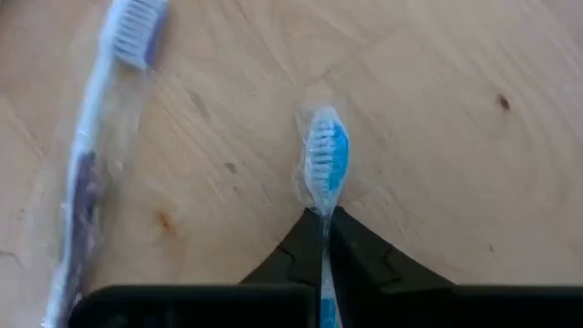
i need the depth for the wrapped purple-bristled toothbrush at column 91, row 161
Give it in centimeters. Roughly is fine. 11
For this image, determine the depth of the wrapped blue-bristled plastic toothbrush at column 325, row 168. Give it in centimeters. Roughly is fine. 10
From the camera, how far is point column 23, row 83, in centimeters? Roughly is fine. 12
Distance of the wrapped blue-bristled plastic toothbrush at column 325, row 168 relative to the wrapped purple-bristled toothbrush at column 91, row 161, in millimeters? 85
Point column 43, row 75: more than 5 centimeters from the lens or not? yes
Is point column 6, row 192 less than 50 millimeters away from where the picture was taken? no
